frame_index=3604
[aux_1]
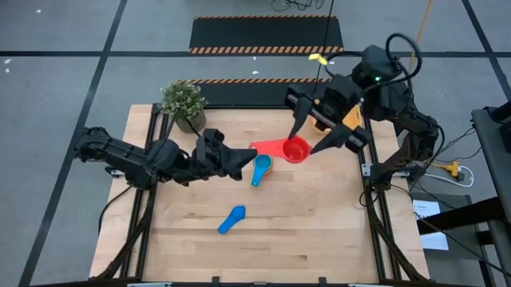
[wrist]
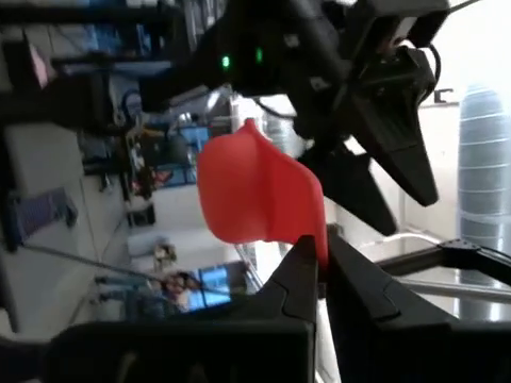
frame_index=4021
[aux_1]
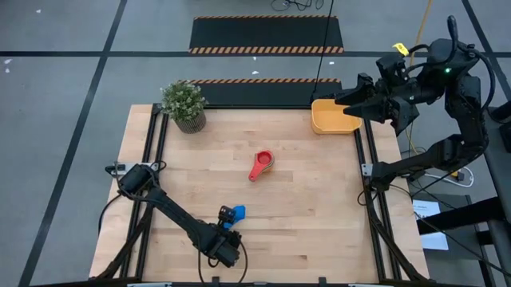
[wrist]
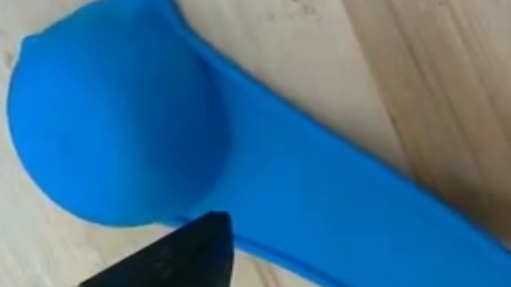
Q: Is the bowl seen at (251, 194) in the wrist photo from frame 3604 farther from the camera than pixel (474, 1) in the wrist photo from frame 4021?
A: Yes
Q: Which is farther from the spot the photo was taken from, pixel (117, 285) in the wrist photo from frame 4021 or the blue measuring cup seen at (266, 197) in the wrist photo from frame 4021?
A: The blue measuring cup seen at (266, 197) in the wrist photo from frame 4021
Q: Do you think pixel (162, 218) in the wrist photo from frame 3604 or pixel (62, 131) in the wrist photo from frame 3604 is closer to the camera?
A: Pixel (62, 131) in the wrist photo from frame 3604
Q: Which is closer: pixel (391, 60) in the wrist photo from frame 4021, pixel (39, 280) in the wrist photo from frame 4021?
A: Pixel (391, 60) in the wrist photo from frame 4021
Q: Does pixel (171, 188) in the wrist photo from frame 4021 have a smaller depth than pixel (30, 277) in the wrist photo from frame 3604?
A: Yes
